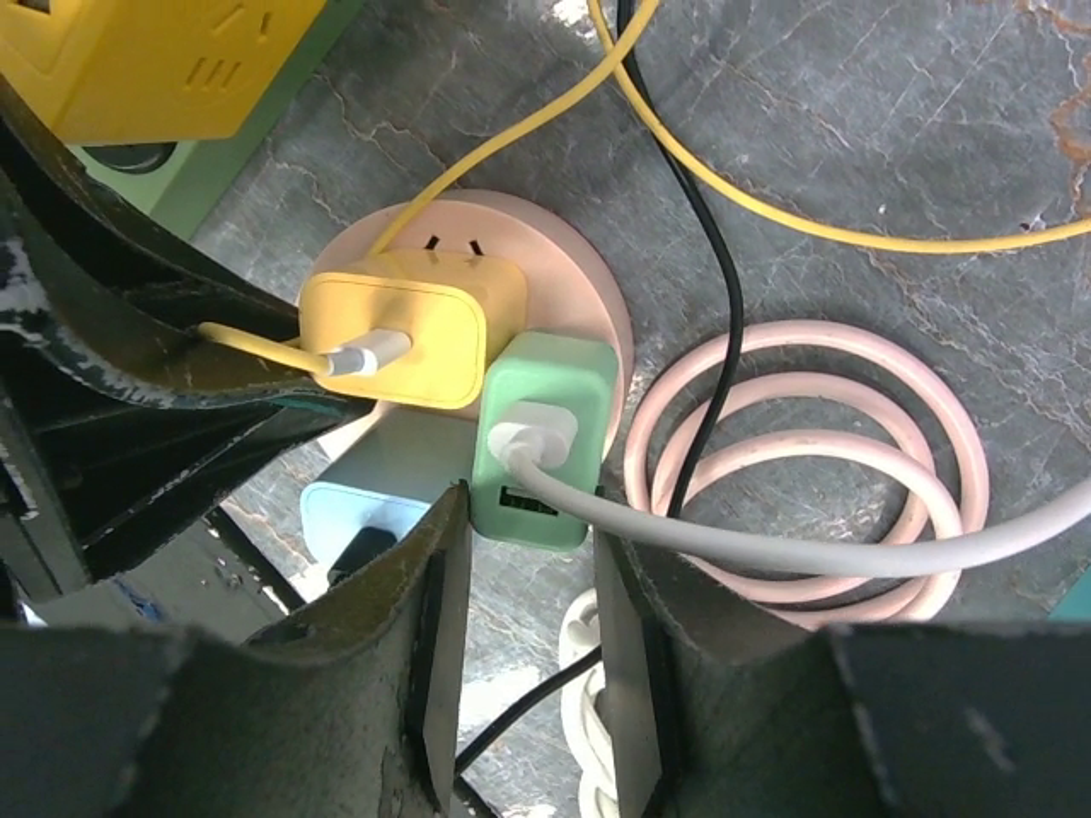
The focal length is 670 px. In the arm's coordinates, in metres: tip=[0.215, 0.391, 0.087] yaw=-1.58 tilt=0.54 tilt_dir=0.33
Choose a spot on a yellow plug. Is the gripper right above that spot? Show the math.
Yellow plug: pixel (456, 302)
Spot straight below the gripper: (533, 503)
Error right in the picture: about -0.016 m
Error up in the picture: about 0.044 m
Picture right, in the arm's axes = (cos(yaw), sin(yaw)) = (cos(-1.58), sin(-1.58)) = (-0.009, -1.000)
Picture up, in the arm's axes = (-sin(yaw), cos(yaw)) = (1.000, -0.009)
Move = error right * picture right + error up * picture up = -0.016 * (-0.009, -1.000) + 0.044 * (1.000, -0.009) = (0.044, 0.016) m
Goal = tip + move = (0.215, 0.391) + (0.044, 0.016) = (0.259, 0.407) m
Distance to move = sqrt(0.044^2 + 0.016^2) = 0.047 m
Lined up (within 0.02 m)? 0.047 >= 0.02, so no
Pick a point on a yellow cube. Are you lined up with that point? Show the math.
Yellow cube: pixel (115, 72)
Spot straight below the gripper: (533, 503)
Error right in the picture: about -0.077 m
Error up in the picture: about 0.087 m
Picture right, in the arm's axes = (cos(yaw), sin(yaw)) = (cos(-1.58), sin(-1.58)) = (-0.009, -1.000)
Picture up, in the arm's axes = (-sin(yaw), cos(yaw)) = (1.000, -0.009)
Move = error right * picture right + error up * picture up = -0.077 * (-0.009, -1.000) + 0.087 * (1.000, -0.009) = (0.088, 0.076) m
Goal = tip + move = (0.215, 0.391) + (0.088, 0.076) = (0.303, 0.467) m
Distance to move = sqrt(0.088^2 + 0.076^2) = 0.116 m
Lined up (within 0.02 m)? 0.116 >= 0.02, so no
